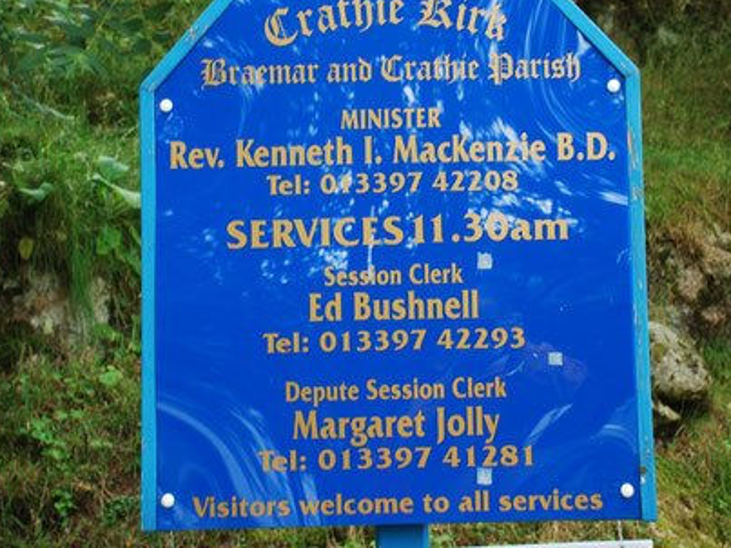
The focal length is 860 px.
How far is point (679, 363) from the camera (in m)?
3.80
